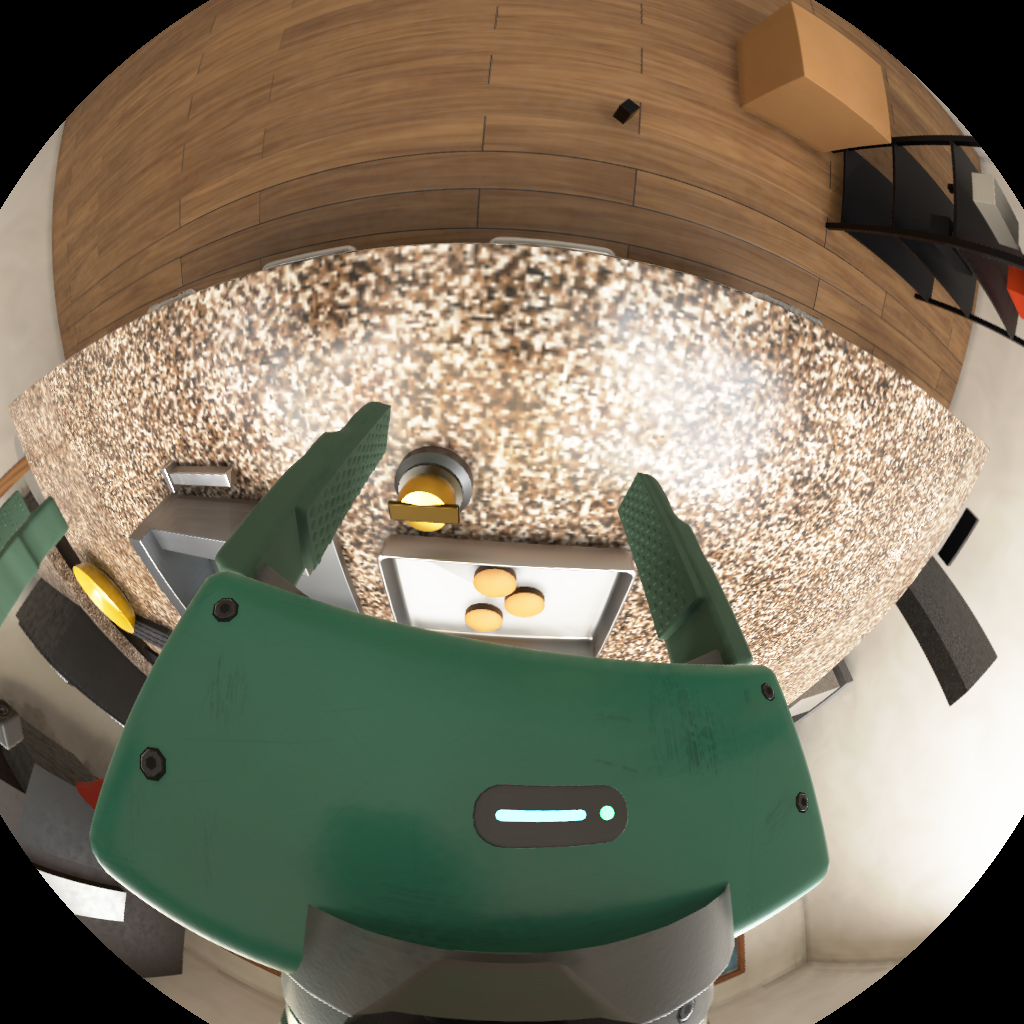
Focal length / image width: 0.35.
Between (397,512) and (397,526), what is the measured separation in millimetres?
67

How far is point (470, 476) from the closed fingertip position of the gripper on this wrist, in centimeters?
11.9

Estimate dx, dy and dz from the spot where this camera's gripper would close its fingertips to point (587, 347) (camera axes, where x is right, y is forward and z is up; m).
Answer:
(0.047, 0.061, 0.082)

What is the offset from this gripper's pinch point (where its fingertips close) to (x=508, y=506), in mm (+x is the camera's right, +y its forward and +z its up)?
(-3, 139, -17)

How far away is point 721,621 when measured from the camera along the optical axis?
83 mm

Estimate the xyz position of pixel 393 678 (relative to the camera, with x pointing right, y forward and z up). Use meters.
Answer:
(-0.015, 0.040, -0.021)

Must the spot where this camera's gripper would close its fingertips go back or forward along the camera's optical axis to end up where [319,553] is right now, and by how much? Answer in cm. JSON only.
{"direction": "back", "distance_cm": 5.6}

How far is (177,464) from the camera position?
0.847ft

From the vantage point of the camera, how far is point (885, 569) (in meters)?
0.340

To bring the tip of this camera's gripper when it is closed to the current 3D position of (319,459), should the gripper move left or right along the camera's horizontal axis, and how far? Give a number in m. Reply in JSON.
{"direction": "left", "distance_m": 0.054}

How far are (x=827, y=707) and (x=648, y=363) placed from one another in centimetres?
321.6

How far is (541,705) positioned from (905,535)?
0.631 metres

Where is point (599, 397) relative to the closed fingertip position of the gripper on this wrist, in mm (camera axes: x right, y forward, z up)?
(58, 82, 55)

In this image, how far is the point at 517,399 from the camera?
22.9 cm

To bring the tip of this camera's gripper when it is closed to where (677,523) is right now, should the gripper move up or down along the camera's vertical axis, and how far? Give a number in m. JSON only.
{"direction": "down", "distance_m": 0.025}

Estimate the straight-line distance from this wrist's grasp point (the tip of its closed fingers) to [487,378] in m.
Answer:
0.102

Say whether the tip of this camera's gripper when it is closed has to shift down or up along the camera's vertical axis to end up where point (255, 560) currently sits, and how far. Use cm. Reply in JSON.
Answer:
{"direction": "down", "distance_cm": 3.1}

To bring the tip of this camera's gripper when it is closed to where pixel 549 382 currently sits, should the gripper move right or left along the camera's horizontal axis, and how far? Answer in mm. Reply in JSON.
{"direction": "right", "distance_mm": 24}

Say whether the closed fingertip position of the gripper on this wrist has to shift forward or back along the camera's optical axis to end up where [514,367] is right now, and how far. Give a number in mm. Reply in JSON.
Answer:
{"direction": "forward", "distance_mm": 71}

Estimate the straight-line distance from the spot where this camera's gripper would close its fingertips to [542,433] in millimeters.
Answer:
107
